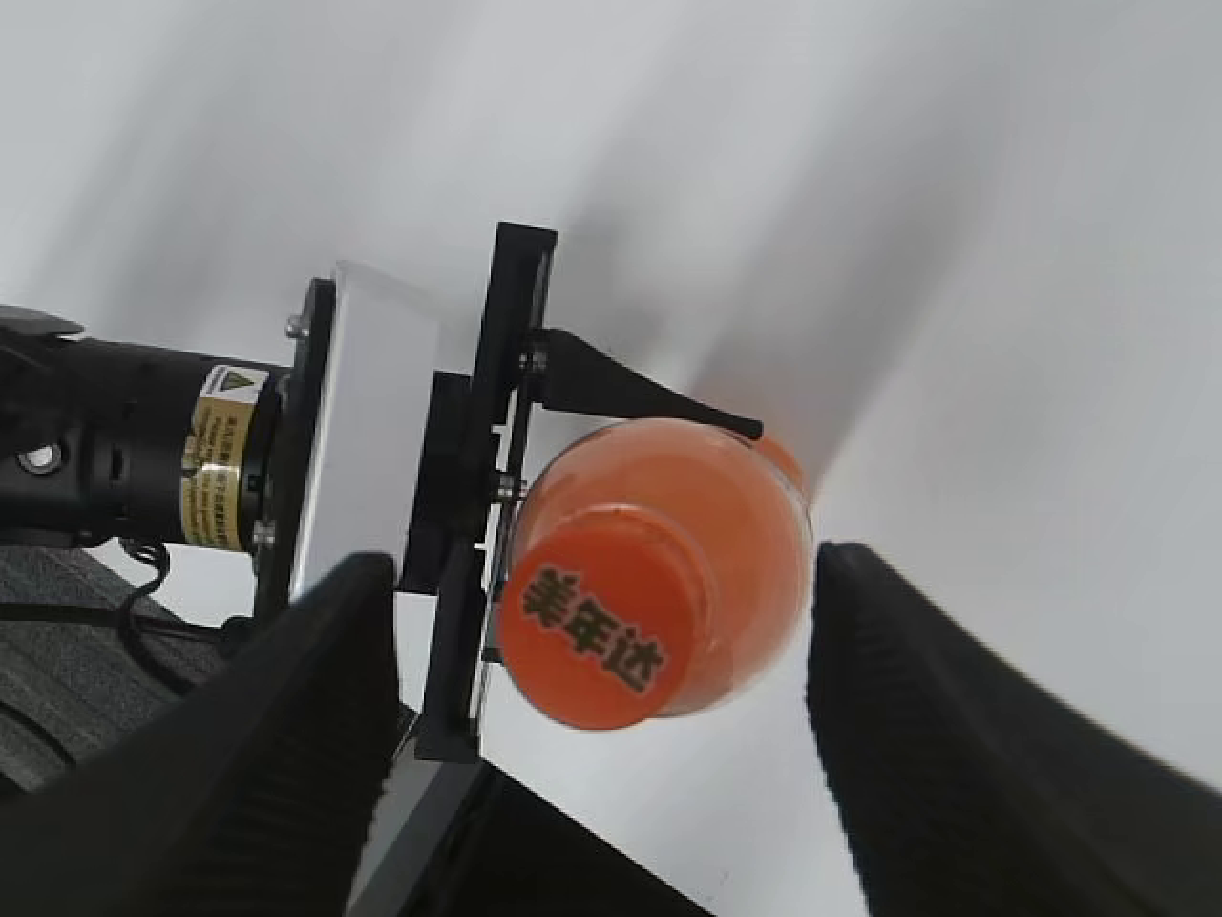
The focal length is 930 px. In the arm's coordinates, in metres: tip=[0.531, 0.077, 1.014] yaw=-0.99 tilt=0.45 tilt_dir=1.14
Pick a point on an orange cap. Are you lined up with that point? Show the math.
Orange cap: at (600, 625)
Spot straight below the gripper: (620, 604)
Offset right in the image ≈ -0.003 m
Offset up in the image ≈ -0.003 m
Image right, in the arm's axes = (cos(yaw), sin(yaw)) = (cos(-0.99), sin(-0.99)) = (0.549, -0.836)
Image up, in the arm's axes = (-sin(yaw), cos(yaw)) = (0.836, 0.549)
Move = offset right · image right + offset up · image up = -0.003 · (0.549, -0.836) + (-0.003) · (0.836, 0.549) = (-0.004, 0.001) m
Goal = tip + move = (0.531, 0.077) + (-0.004, 0.001) = (0.527, 0.078) m
Length of the move = √((-0.004)² + 0.001²) = 0.004 m
Lined up (within 0.02 m)? 0.004 < 0.02, so yes
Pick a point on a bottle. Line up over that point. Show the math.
Bottle: at (663, 545)
Spot straight below the gripper: (620, 604)
Offset right in the image ≈ 0.005 m
Offset up in the image ≈ 0.008 m
Image right, in the arm's axes = (cos(yaw), sin(yaw)) = (cos(-0.99), sin(-0.99)) = (0.549, -0.836)
Image up, in the arm's axes = (-sin(yaw), cos(yaw)) = (0.836, 0.549)
Move = offset right · image right + offset up · image up = 0.005 · (0.549, -0.836) + 0.008 · (0.836, 0.549) = (0.009, 0.000) m
Goal = tip + move = (0.531, 0.077) + (0.009, 0.000) = (0.540, 0.077) m
Length of the move = √(0.009² + 0.000²) = 0.009 m
Lined up before the move (within 0.02 m)? 0.009 < 0.02, so yes
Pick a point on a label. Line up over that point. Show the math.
Label: at (214, 449)
Spot straight below the gripper: (620, 604)
Offset right in the image ≈ -0.133 m
Offset up in the image ≈ 0.013 m
Image right, in the arm's axes = (cos(yaw), sin(yaw)) = (cos(-0.99), sin(-0.99)) = (0.549, -0.836)
Image up, in the arm's axes = (-sin(yaw), cos(yaw)) = (0.836, 0.549)
Move = offset right · image right + offset up · image up = -0.133 · (0.549, -0.836) + 0.013 · (0.836, 0.549) = (-0.062, 0.118) m
Goal = tip + move = (0.531, 0.077) + (-0.062, 0.118) = (0.469, 0.195) m
Length of the move = √((-0.062)² + 0.118²) = 0.133 m
Lined up before the move (within 0.02 m)? 0.133 ≥ 0.02, so no
